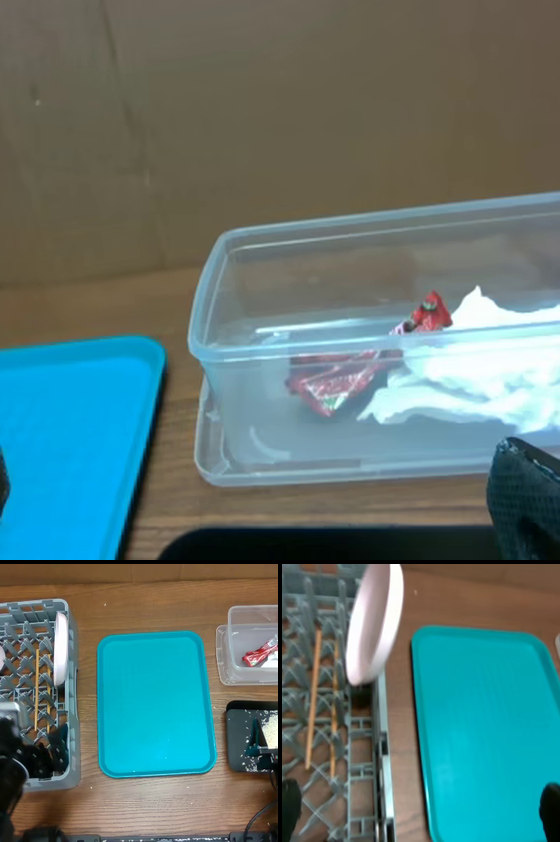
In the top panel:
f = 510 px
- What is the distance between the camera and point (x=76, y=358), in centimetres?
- about 46.4 centimetres
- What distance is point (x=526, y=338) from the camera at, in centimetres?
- about 27.2 centimetres
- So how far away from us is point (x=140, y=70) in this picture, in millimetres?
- about 533 millimetres
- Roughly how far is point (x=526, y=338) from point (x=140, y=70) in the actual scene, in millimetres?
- about 460 millimetres
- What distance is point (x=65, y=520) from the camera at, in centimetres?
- about 30.7 centimetres
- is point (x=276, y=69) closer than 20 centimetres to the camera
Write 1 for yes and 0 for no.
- 0
